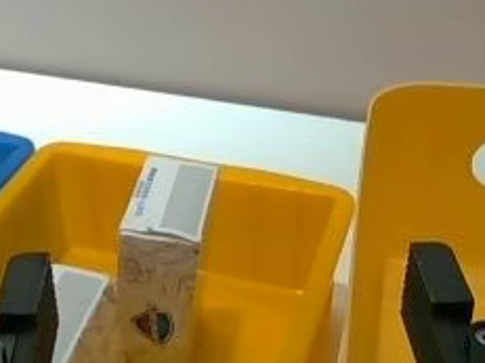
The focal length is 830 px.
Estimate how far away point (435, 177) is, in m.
0.45
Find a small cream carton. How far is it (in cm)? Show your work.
Location: (169, 202)
Opposite edges: (119, 271), (196, 281)
Size in the image = √((196 - 119)² + (281 - 271)²) = 78 px
True size ≈ 3.4 cm
Depth = focal length · true size / size in the image = 830 · 3.4 / 78 = 36.2 cm
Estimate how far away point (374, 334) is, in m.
0.43
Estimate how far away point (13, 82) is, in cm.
68.6
